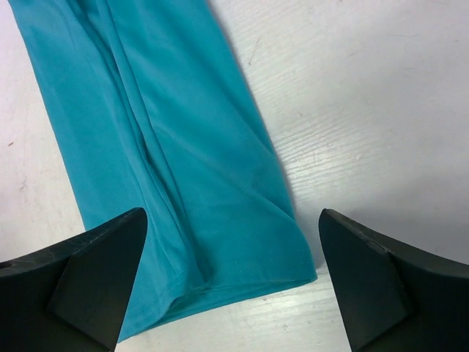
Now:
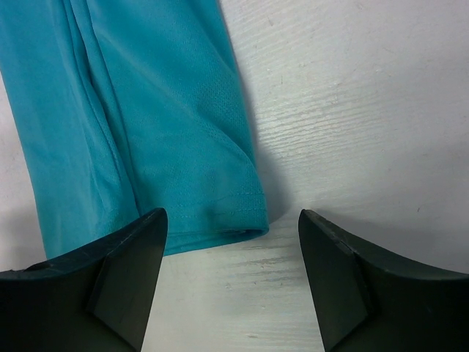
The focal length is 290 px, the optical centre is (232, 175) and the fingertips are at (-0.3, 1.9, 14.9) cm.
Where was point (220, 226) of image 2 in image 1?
[272, 276]
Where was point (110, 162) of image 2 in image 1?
[175, 231]
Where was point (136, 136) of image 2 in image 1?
[192, 206]
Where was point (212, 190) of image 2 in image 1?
[263, 247]
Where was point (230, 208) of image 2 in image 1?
[280, 261]
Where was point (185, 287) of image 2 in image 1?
[245, 333]
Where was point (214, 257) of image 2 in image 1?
[270, 303]
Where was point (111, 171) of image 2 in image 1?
[176, 238]
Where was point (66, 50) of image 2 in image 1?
[128, 140]
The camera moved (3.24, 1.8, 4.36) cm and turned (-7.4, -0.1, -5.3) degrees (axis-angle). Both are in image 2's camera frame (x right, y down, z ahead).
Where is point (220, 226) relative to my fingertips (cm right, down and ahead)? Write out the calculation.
Same point in image 1: (272, 276)
Lens distortion: small
Corrected for the turn = (272, 276) rotated by (7.4, 0.1, 5.3) degrees = (264, 239)
Shift in x = 264 - 220 = 44 px
Pixels from centre = 264 - 232 = 32 px
Depth = (focal length * move right - pixels from centre * move ahead) / shift = (290 * 3.24 - 32 * 4.36) / 44 = (939.6 - 139.52) / 44 = 800.08 / 44 = 18.2 cm
Right of the camera = (x - centre x) * depth / focal length = (220 - 232) * 18.2 / 290 = -0.8 cm
Down from the camera = (y - centre y) * depth / focal length = (226 - 175) * 18.2 / 290 = 3.2 cm
Offset = (right, down, depth) - fingertips = (-0.8, 3.2, 18.2) - (-0.3, 1.9, 14.9) = (-0.5, 1.3, 3.3) cm
Between the fingers? no
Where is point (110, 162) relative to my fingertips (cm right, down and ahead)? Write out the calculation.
Same point in image 1: (175, 231)
Lens distortion: small
Corrected for the turn = (175, 231) rotated by (7.4, 0.1, 5.3) degrees = (173, 188)
Shift in x = 173 - 110 = 63 px
Pixels from centre = 173 - 232 = -59 px
Depth = (focal length * move right - pixels from centre * move ahead) / shift = (290 * 3.24 - (-59) * 4.36) / 63 = (939.6 - (-257.24)) / 63 = 1196.84 / 63 = 19.0 cm
Right of the camera = (x - centre x) * depth / focal length = (110 - 232) * 19.0 / 290 = -8.0 cm
Down from the camera = (y - centre y) * depth / focal length = (162 - 175) * 19.0 / 290 = -0.9 cm
Offset = (right, down, depth) - fingertips = (-8.0, -0.9, 19.0) - (-0.3, 1.9, 14.9) = (-7.7, -2.8, 4.1) cm
Between the fingers? no
